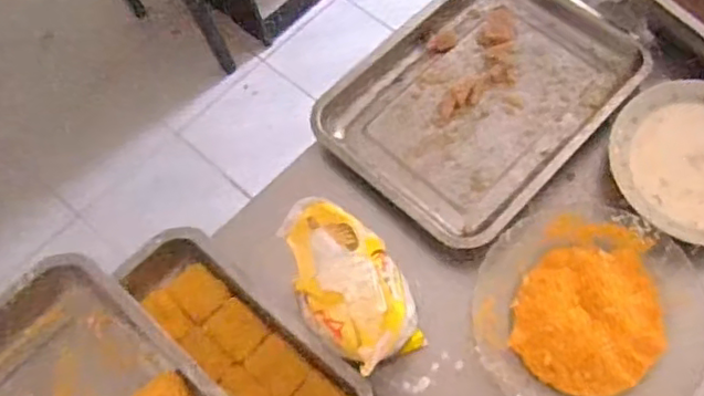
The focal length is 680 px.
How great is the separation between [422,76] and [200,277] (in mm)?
328

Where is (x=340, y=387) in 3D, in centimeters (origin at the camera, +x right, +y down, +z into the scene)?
(-0.6, 17.4, 64.1)

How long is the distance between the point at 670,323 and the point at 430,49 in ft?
1.351

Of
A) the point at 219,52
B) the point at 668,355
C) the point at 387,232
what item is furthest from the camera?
the point at 219,52

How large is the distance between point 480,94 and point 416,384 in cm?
32.5

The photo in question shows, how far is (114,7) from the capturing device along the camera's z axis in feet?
6.440

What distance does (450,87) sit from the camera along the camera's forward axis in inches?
30.30

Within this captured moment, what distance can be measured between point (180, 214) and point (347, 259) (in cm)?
126.3

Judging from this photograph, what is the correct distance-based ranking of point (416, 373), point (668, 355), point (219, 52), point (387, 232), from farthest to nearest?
point (219, 52)
point (387, 232)
point (416, 373)
point (668, 355)

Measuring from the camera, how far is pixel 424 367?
2.173 ft

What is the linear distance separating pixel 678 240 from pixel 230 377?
0.459 m

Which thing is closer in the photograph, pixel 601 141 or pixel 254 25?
pixel 601 141

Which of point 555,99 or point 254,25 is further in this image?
point 254,25

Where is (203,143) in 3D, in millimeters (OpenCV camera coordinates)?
(-362, -141, 1798)

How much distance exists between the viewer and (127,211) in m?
1.829

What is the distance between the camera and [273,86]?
1.861 metres

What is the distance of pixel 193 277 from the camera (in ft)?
2.335

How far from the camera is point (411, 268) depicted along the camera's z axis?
27.92 inches

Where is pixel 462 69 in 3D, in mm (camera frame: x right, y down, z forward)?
(132, -151, 784)

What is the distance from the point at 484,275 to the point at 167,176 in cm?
130.9

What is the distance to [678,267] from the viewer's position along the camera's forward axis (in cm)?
62.2

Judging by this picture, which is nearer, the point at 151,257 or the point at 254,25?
the point at 151,257

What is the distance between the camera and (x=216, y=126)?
180.5 centimetres
